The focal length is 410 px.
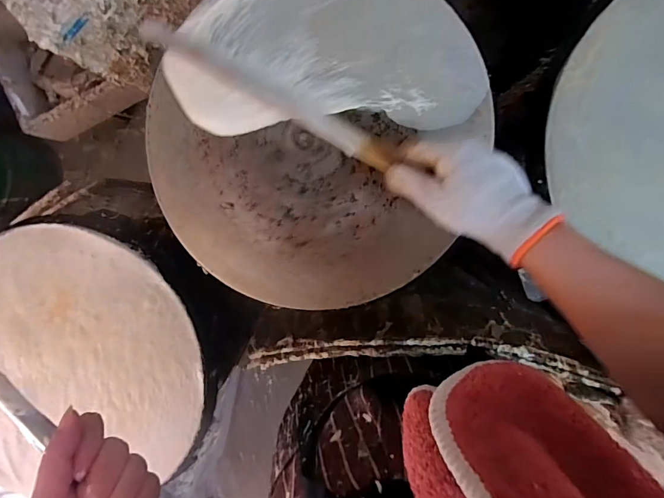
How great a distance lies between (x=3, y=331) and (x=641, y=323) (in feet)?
2.180

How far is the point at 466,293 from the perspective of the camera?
734mm

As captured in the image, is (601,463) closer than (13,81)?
Yes

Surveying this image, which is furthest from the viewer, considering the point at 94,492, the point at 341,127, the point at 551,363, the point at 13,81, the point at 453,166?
the point at 13,81

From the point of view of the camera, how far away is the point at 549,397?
0.268 metres

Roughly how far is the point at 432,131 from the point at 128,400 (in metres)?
0.486

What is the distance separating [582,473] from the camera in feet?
0.731

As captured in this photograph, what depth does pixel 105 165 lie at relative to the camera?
1.361m

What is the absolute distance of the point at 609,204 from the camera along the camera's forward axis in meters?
0.440

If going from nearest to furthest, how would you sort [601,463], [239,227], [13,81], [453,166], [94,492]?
[601,463]
[94,492]
[453,166]
[239,227]
[13,81]

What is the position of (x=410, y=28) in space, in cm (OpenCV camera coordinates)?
(7.8, -22.5, 41.9)

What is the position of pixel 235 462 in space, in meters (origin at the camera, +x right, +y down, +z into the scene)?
(-0.346, 0.758, 1.459)

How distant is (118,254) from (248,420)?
1136mm

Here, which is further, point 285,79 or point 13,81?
point 13,81

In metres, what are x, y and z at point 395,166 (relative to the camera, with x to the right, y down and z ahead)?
(0.059, -0.078, 0.390)

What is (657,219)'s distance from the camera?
0.440 meters

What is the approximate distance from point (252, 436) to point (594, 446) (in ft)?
4.614

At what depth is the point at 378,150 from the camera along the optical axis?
399 mm

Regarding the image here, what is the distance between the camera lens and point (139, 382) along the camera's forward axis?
0.502m

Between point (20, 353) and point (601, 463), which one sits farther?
point (20, 353)

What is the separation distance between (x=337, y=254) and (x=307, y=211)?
0.191 feet

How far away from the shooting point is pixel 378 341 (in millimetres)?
573

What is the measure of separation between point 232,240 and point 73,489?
0.276 m
